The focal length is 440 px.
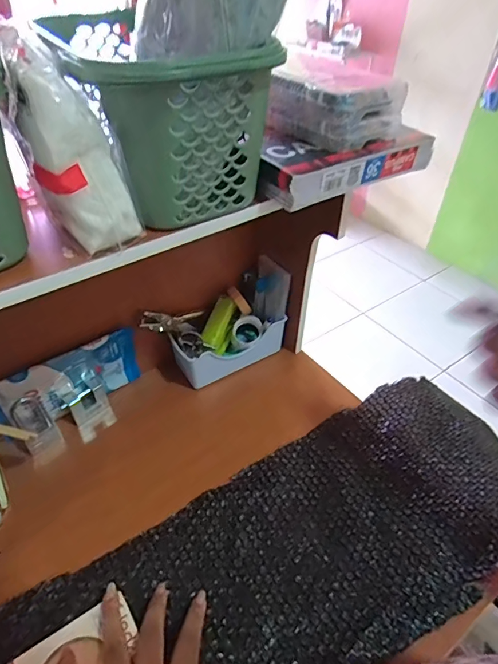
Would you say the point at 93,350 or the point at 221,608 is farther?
the point at 93,350

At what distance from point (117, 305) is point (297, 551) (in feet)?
1.126

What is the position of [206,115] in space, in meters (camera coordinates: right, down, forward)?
(-0.028, -0.146, 0.296)

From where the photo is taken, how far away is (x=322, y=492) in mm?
506

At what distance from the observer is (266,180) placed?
377 mm

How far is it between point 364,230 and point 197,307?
1686mm

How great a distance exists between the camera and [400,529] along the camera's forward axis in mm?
470

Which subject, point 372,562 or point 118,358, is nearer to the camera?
point 372,562

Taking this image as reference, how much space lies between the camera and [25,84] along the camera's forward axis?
23.9cm

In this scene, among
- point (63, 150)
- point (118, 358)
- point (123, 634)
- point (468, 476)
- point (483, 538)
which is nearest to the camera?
point (63, 150)

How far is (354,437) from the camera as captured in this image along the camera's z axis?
0.558m

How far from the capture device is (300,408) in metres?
0.601

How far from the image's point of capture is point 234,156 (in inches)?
13.12

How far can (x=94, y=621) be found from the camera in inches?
15.29

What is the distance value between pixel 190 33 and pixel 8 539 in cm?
51.0

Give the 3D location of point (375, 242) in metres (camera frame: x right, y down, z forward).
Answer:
(0.596, -0.423, 2.074)

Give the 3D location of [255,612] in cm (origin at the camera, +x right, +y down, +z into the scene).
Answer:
(0.6, 26.6, 41.6)

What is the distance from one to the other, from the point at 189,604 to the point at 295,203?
1.240 feet

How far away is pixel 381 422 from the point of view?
0.565 metres

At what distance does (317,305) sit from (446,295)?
0.536 metres

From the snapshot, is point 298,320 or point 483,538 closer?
point 483,538

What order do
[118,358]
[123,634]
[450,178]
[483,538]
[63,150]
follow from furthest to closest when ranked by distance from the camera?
[450,178] → [118,358] → [483,538] → [123,634] → [63,150]

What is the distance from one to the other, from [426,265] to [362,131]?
175.7 cm
